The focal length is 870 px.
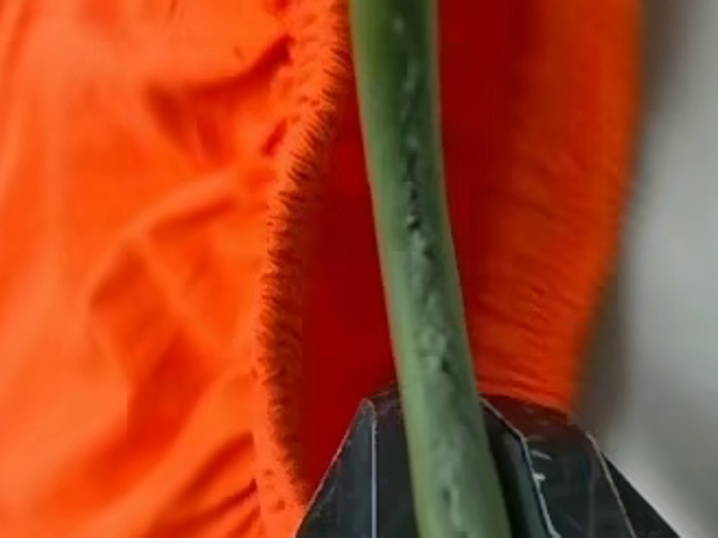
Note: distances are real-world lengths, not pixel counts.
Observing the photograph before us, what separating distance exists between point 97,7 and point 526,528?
0.191 meters

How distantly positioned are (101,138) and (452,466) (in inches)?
6.33

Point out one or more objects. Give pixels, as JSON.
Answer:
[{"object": "wire hanger", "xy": [401, 158]}]

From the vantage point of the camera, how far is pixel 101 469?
0.604ft

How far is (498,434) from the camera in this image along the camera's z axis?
0.073 metres

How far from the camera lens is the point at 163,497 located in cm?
16.8

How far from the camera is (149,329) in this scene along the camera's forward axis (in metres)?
0.179

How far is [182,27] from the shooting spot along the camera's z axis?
0.188 metres

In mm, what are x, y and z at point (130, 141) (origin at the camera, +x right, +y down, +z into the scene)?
(-50, -28, 197)

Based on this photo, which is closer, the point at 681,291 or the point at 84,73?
the point at 681,291

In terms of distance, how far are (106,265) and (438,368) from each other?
0.134 metres

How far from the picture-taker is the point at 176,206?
179 millimetres

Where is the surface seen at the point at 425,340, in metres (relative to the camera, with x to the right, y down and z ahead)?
(0.005, 0.006, 0.067)

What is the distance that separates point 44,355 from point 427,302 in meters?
0.164

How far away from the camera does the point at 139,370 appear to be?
0.179m

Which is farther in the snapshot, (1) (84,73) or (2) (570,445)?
(1) (84,73)

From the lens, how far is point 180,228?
0.177 meters
